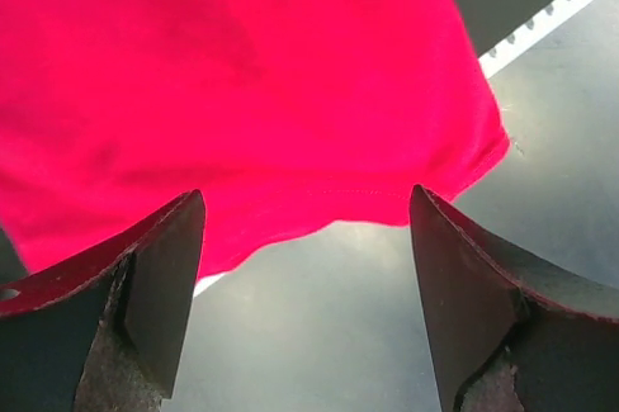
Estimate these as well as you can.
Gripper pointing at the cloth at <142, 19> with under 0.03 metres of offset from its axis? True or false?
False.
In this picture, how far from the camera is the cloth at <142, 19>?
0.193 metres.
